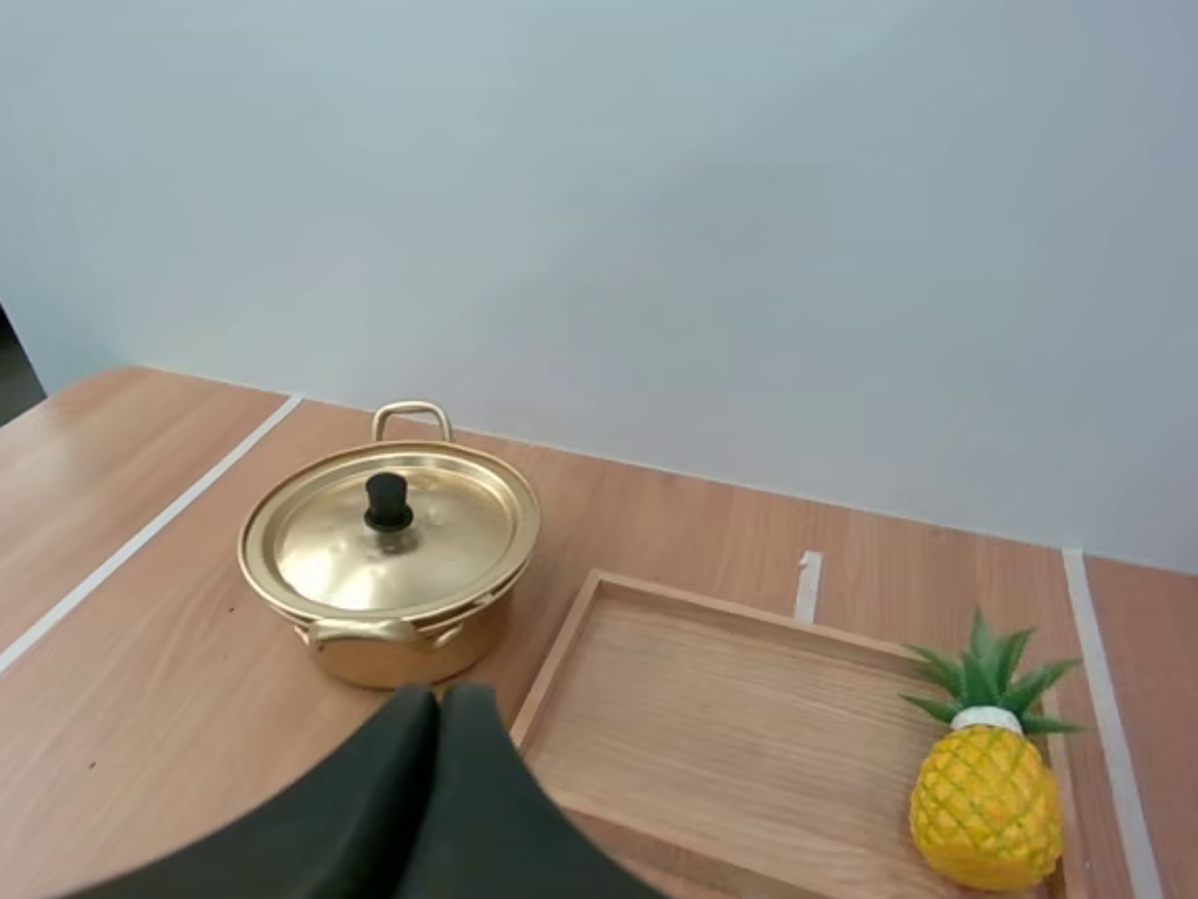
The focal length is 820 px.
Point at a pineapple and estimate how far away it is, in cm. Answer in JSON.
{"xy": [985, 816], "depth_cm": 33.1}
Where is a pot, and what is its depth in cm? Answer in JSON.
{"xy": [392, 548], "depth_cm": 44.6}
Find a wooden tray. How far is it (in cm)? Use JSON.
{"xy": [734, 747], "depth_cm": 42.2}
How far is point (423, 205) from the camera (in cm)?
56.9
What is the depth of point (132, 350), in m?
0.772
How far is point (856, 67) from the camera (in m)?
0.427
